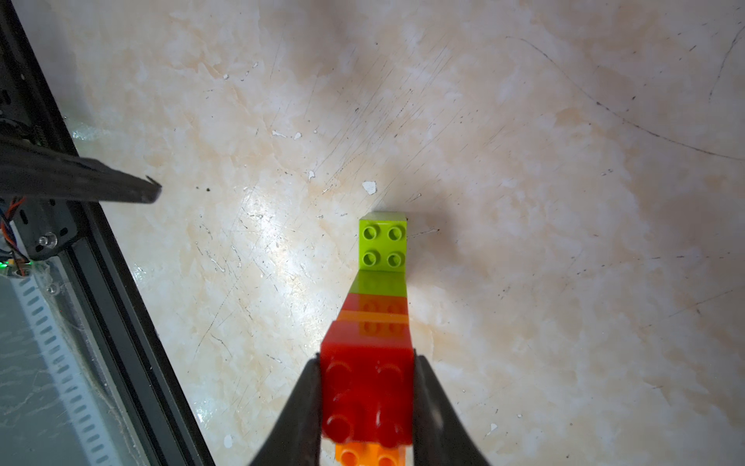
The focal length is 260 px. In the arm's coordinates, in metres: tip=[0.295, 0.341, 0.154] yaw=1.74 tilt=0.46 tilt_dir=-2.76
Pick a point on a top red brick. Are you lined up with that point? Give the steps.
Top red brick: at (366, 393)
Where the gripper would land: (365, 372)
Error right in the image: about 0.002 m
Error up in the image: about -0.002 m
Image right, in the arm's axes = (cos(yaw), sin(yaw)) = (cos(1.74), sin(1.74)) = (-0.168, 0.986)
Image up, in the arm's axes = (-sin(yaw), cos(yaw)) = (-0.986, -0.168)
Move = error right * image right + error up * image up = 0.002 * (-0.168, 0.986) + (-0.002) * (-0.986, -0.168) = (0.002, 0.002) m
Goal = tip + move = (0.295, 0.341) + (0.002, 0.002) = (0.297, 0.343) m
Length of the move = sqrt(0.002^2 + 0.002^2) = 0.003 m
Lined up (within 0.02 m)? 0.003 < 0.02, so yes
